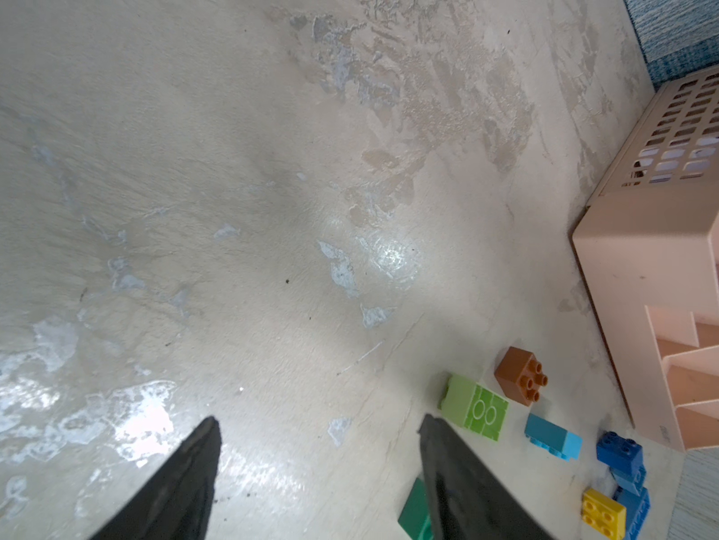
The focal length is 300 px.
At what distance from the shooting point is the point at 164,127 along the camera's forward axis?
0.124 metres

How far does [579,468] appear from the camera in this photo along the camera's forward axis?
0.371 meters

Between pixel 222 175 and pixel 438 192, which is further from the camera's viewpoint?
pixel 438 192

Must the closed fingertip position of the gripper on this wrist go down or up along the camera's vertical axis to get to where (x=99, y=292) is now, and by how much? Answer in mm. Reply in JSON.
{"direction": "up", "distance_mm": 39}

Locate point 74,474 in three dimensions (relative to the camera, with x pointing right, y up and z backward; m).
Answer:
(-0.117, -0.079, -0.113)

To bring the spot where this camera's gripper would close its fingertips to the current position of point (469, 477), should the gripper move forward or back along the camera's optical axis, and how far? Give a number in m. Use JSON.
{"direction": "back", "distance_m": 0.020}

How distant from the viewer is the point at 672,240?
271 millimetres

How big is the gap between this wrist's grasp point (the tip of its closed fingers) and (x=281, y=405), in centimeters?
7.8

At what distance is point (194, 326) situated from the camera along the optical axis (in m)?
0.136

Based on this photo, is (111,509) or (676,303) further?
(676,303)

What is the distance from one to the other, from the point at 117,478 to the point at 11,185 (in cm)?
11.9

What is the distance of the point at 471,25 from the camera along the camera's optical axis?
0.232 meters

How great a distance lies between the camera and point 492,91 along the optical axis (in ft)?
0.822

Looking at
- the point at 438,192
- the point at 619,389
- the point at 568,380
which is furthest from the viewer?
the point at 619,389

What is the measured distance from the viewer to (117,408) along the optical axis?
121mm

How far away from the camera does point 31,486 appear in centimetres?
10.6

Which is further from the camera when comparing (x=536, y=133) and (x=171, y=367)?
(x=536, y=133)

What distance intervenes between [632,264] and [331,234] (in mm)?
288

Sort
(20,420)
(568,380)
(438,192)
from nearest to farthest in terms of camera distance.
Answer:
(20,420)
(438,192)
(568,380)

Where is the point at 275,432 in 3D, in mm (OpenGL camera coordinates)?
(-47, -83, -163)

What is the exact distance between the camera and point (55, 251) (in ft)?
0.347

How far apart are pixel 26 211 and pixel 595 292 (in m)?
0.441

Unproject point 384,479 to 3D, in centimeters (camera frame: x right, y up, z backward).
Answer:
(1.5, -13.1, -20.9)

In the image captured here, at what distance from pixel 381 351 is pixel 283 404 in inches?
2.74

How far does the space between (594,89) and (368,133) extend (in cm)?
30.9

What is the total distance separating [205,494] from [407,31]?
246 millimetres

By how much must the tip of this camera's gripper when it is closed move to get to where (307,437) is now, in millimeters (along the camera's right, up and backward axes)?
(-20, -42, -78)
